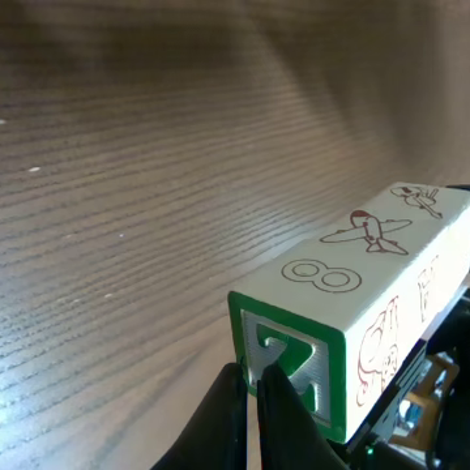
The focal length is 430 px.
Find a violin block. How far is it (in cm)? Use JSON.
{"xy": [336, 307], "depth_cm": 9.3}
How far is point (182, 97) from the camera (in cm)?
17.2
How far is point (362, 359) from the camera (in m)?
0.093
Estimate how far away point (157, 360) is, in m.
0.202
